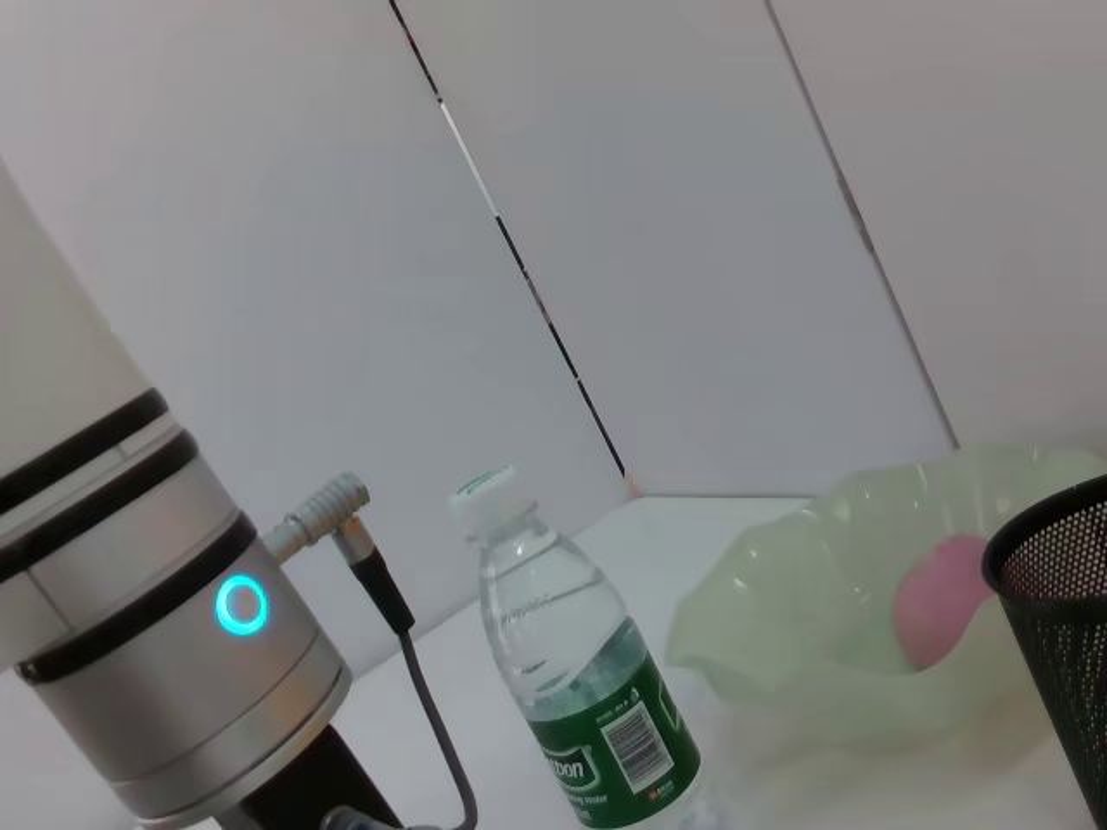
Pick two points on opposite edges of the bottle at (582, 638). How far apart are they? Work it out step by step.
Actual span ~ 5.8 cm
Edge pixels: (502, 679), (629, 615)
Span in pixels = sqrt((629 - 502)**2 + (679 - 615)**2) = 142 px
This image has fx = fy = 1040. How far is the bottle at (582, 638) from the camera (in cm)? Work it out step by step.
Distance = focal length * actual span / span in pixels = 1040 * 5.8 / 142 = 42.5 cm
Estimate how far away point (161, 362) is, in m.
0.81
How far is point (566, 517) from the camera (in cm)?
95.7
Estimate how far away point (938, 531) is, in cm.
54.8
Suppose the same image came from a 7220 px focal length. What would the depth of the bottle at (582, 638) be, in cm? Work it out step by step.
Distance = focal length * actual span / span in pixels = 7220 * 5.8 / 142 = 294.9 cm
